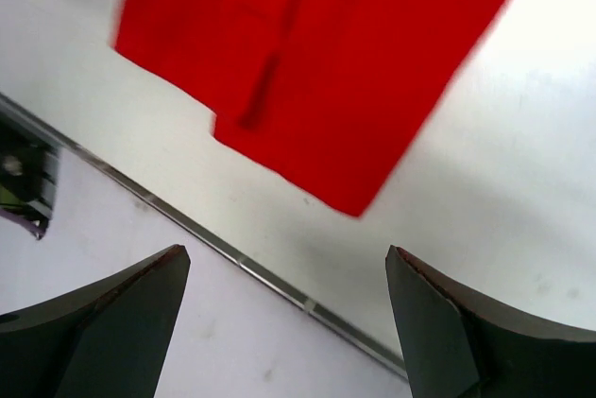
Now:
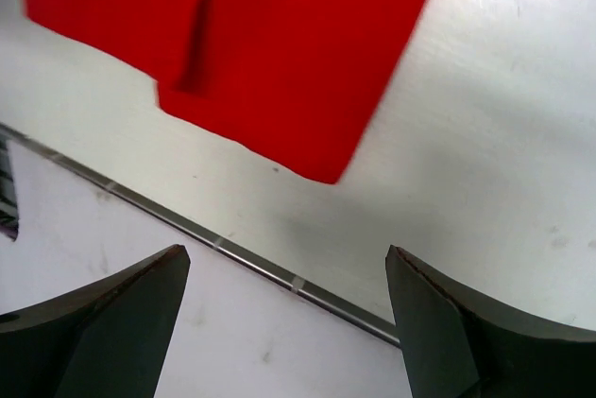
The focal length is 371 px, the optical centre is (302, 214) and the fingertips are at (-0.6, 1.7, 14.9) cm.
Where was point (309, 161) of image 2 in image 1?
[338, 195]
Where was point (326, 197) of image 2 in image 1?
[346, 229]
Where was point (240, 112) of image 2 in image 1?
[286, 149]
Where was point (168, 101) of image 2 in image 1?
[223, 132]
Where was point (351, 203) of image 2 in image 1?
[368, 237]
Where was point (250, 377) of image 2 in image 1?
[249, 395]
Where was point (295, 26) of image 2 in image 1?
[344, 88]
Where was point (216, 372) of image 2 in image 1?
[215, 387]
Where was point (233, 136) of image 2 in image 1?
[276, 168]
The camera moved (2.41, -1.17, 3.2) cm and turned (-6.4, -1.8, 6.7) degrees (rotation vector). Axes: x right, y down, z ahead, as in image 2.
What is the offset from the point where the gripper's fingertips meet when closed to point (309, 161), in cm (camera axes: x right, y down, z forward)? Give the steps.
In image 1: (338, 195)
Lens distortion: small
Corrected for the turn = (338, 195) rotated by (6.4, 1.8, -6.7) degrees = (345, 148)
Parallax in x = 345 - 309 = 36 px
Pixels from centre = 345 - 302 = 43 px
Depth = (focal length × move right - pixels from centre × move ahead) / parallax = (371 × 2.41 - 43 × 3.2) / 36 = (894.11 - 137.6) / 36 = 756.51 / 36 = 21.0 cm
Right of the camera = (x - centre x) × depth / focal length = (309 - 302) × 21.0 / 371 = 0.4 cm
Down from the camera = (y - centre y) × depth / focal length = (161 - 214) × 21.0 / 371 = -3.0 cm
From the fingertips = (right, down, depth) - fingertips = (0.4, -3.0, 21.0) - (-0.6, 1.7, 14.9) = (1.0, -4.7, 6.1) cm
Would the fingertips close on that exact spot? no
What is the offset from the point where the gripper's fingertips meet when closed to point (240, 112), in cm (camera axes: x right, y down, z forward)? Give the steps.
In image 1: (286, 149)
Lens distortion: small
Corrected for the turn = (286, 149) rotated by (6.4, 1.8, -6.7) degrees = (287, 107)
Parallax in x = 287 - 240 = 47 px
Pixels from centre = 287 - 302 = -15 px
Depth = (focal length × move right - pixels from centre × move ahead) / parallax = (371 × 2.41 - (-15) × 3.2) / 47 = (894.11 - (-48)) / 47 = 942.11 / 47 = 20.0 cm
Right of the camera = (x - centre x) × depth / focal length = (240 - 302) × 20.0 / 371 = -3.3 cm
Down from the camera = (y - centre y) × depth / focal length = (112 - 214) × 20.0 / 371 = -5.5 cm
From the fingertips = (right, down, depth) - fingertips = (-3.3, -5.5, 20.0) - (-0.6, 1.7, 14.9) = (-2.7, -7.2, 5.1) cm
Would the fingertips close on that exact spot? no
